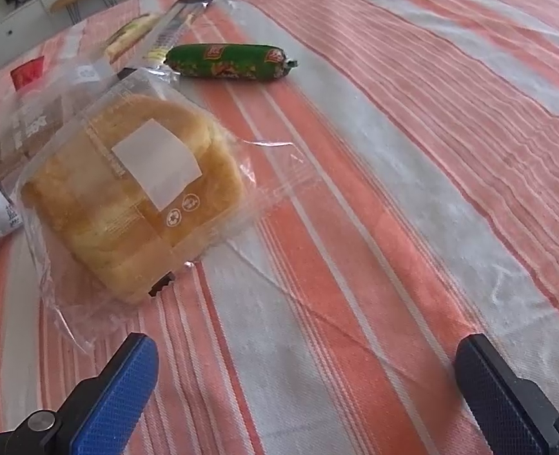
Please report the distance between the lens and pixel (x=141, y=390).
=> The depth is 4.0 inches.
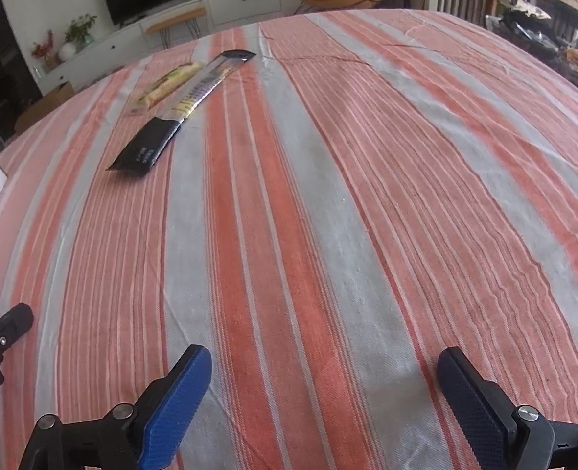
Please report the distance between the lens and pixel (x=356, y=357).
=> The depth is 4.5 inches.
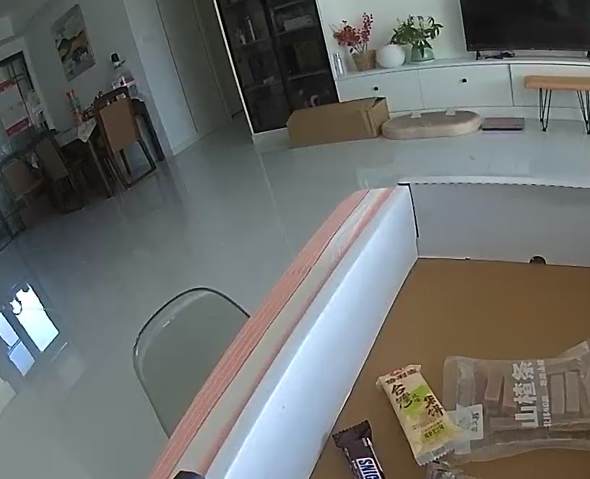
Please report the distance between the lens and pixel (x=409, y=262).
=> The depth is 20.8 inches.
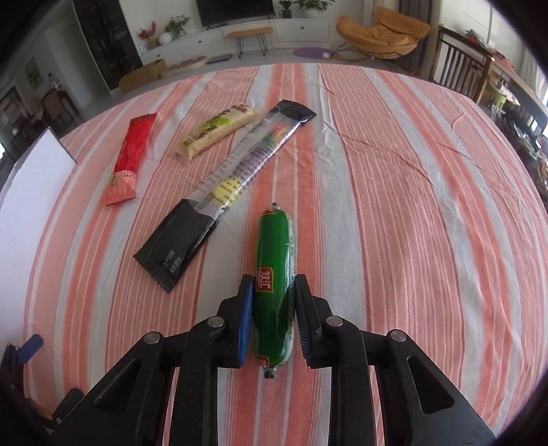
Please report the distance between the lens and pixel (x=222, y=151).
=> The depth is 7.7 inches.
